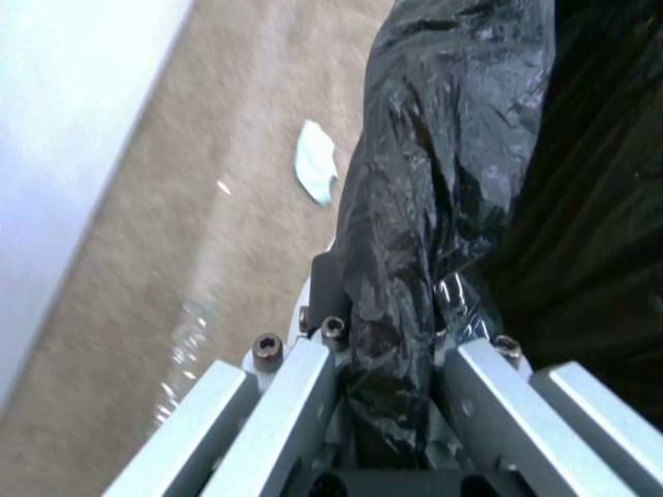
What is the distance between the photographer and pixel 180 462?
0.063 metres

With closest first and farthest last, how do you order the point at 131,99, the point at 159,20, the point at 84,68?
the point at 84,68, the point at 131,99, the point at 159,20

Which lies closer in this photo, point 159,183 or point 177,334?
point 177,334

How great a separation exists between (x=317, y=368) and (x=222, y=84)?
0.657 m

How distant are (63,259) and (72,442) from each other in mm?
162

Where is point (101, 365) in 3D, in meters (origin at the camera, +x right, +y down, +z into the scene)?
(-0.273, 0.105, 0.397)

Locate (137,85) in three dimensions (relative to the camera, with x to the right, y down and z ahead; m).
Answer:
(-0.307, -0.193, 0.530)

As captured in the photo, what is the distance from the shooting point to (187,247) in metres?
0.489

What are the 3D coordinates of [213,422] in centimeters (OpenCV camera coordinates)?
(-2.5, 2.8, 7.2)

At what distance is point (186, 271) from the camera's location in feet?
1.555

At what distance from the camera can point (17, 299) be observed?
0.344 meters

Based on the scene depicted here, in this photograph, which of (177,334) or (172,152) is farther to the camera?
(172,152)

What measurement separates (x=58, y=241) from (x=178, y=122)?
250 mm

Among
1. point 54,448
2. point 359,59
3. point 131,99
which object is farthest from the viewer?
point 359,59

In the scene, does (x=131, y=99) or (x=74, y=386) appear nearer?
(x=74, y=386)

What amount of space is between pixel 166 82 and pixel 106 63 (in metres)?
0.178

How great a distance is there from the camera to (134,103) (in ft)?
1.728

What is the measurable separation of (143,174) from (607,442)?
22.88 inches

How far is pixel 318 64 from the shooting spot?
0.760m

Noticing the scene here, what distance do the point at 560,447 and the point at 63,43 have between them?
48.4 centimetres

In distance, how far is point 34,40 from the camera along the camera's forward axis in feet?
1.053

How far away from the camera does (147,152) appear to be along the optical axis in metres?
0.538

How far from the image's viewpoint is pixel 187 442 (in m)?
0.067
